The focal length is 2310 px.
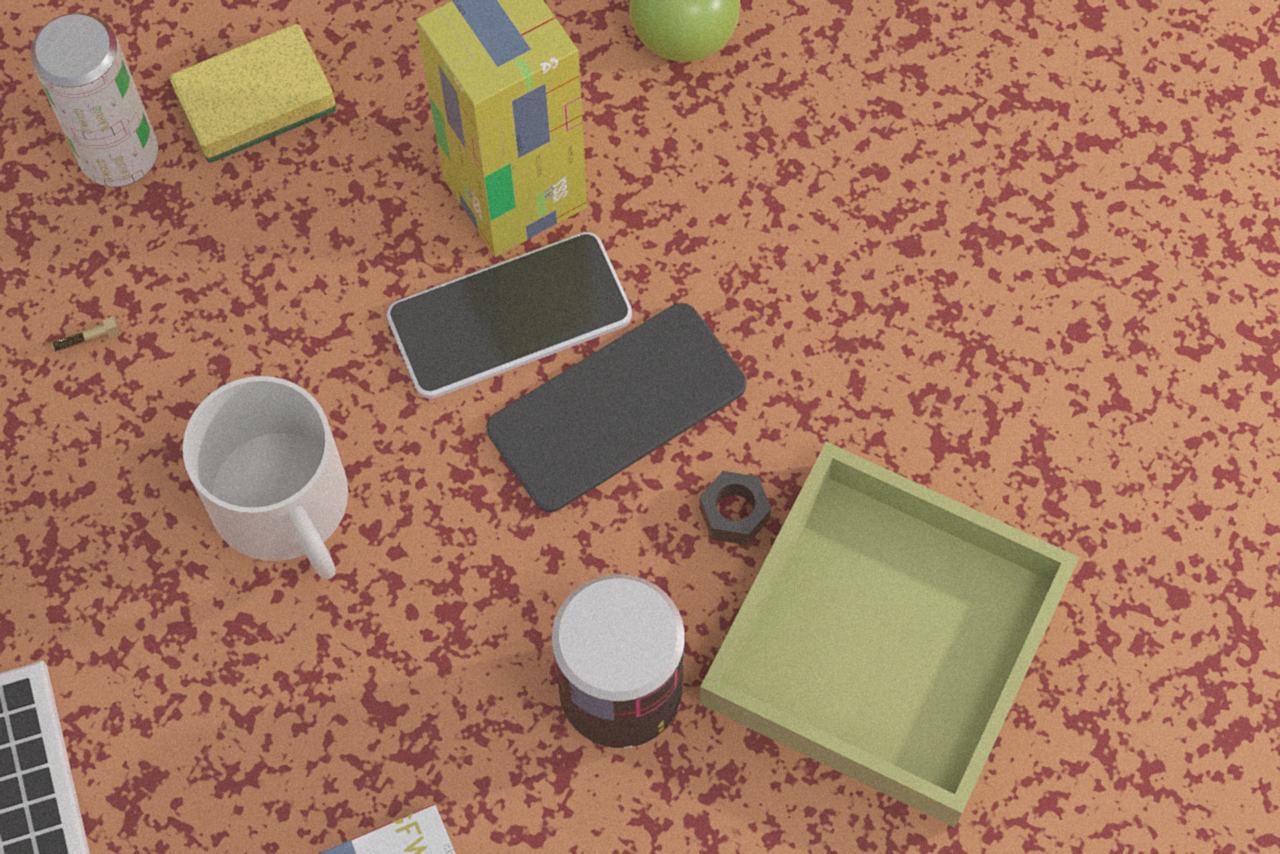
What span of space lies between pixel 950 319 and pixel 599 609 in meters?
0.34

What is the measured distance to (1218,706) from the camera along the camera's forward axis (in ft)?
4.54

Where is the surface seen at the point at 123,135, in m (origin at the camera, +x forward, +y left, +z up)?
(1.472, 0.329, 0.186)

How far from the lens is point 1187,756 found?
137.2cm

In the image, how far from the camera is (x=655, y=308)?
1.49m

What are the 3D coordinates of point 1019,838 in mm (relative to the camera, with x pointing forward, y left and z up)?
(1354, -222, -241)

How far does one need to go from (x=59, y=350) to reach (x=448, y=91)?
315 mm

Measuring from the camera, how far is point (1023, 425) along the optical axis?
145.6cm

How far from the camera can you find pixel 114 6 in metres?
1.58

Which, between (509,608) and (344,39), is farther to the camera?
(344,39)

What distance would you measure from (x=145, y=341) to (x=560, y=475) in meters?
0.28

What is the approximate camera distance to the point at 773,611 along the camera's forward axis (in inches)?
55.35

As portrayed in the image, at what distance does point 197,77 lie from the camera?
1528mm

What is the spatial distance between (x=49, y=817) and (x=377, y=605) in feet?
0.75

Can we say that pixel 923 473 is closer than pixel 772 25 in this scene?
Yes

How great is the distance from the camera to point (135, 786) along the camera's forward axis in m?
1.37

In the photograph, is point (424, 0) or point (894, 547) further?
point (424, 0)
